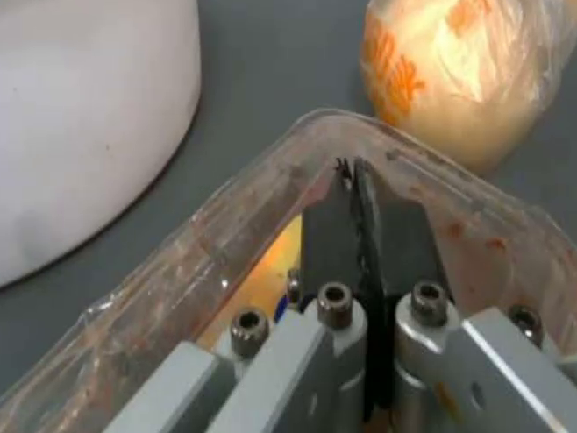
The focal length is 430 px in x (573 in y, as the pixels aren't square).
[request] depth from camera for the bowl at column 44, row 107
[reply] 14.6 centimeters.
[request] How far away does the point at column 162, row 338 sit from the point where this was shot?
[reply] 16.2 centimeters.
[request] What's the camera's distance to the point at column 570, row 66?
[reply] 22.4 centimeters.
